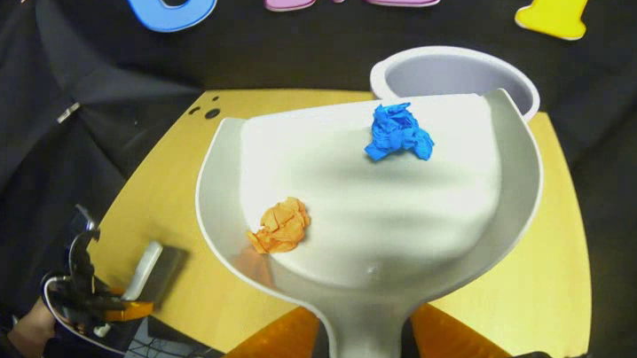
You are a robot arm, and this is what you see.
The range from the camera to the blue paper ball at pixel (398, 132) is 16.6 cm.
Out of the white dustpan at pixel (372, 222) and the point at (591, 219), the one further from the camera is the point at (591, 219).
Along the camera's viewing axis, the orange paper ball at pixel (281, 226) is 17.3 cm out.
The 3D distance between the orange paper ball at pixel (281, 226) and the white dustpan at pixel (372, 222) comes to 5.6 cm.
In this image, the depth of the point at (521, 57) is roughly 31.7 cm.
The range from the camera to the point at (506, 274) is 30.9 cm.
